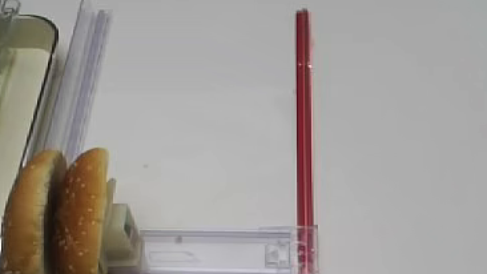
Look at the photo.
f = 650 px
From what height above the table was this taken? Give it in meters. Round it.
The camera is at 0.35 m.
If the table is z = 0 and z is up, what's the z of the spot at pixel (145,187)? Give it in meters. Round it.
Its height is 0.00 m.
